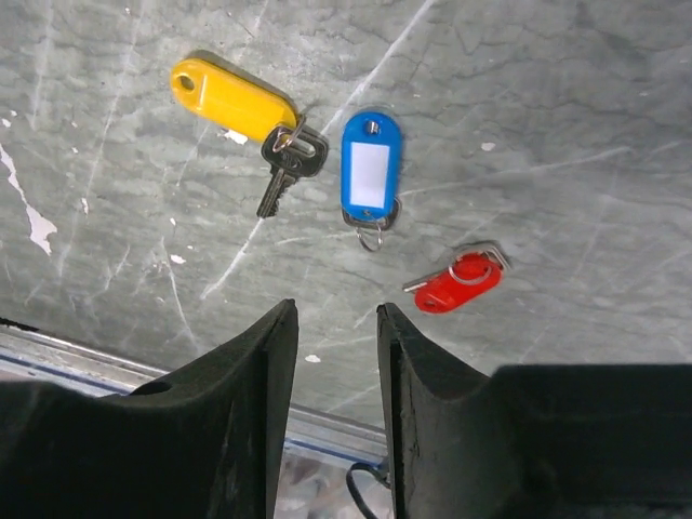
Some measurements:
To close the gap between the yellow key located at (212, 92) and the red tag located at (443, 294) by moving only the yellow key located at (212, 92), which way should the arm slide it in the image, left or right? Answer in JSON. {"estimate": "right"}
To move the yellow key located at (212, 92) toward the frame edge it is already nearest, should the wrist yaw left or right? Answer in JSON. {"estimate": "right"}
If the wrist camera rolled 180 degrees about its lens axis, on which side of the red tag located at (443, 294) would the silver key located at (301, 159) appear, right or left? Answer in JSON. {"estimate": "right"}
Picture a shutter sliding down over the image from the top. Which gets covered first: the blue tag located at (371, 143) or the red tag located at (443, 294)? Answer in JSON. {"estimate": "the blue tag"}
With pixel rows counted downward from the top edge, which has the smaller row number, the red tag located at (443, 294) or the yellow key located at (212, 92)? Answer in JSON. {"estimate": "the yellow key"}
